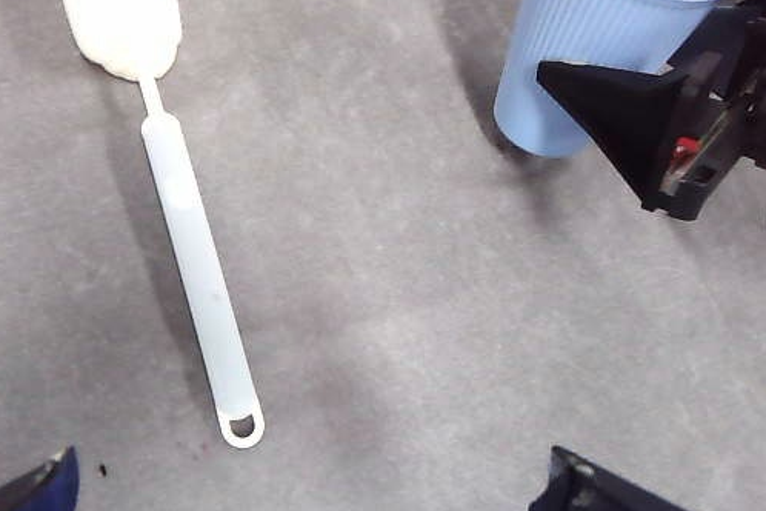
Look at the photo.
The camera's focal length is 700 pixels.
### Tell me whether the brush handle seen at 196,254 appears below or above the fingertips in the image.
above

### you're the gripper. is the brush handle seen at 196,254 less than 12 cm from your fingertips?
no

